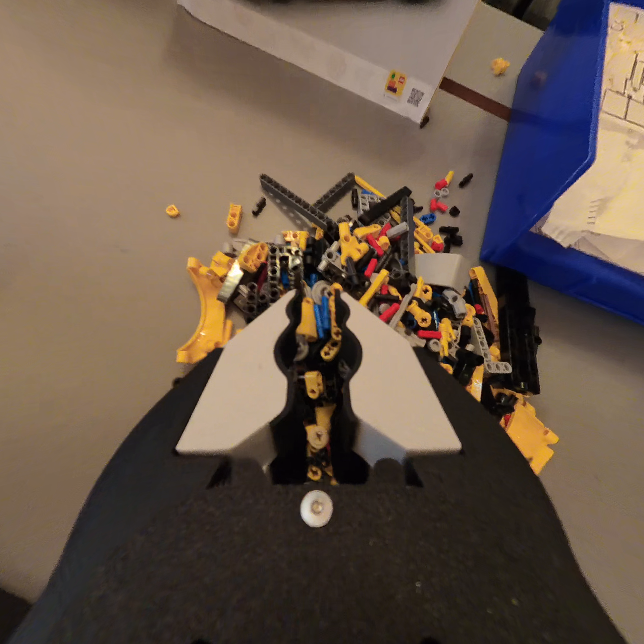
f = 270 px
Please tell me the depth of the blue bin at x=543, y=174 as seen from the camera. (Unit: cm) around 17.7 centimeters
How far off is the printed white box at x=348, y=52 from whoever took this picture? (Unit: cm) around 24.7 centimeters
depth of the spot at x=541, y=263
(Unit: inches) around 7.6 inches
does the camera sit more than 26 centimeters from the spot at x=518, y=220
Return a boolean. false
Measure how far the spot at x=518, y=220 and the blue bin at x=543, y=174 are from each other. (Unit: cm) around 2.9 centimeters
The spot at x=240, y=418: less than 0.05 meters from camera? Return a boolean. false
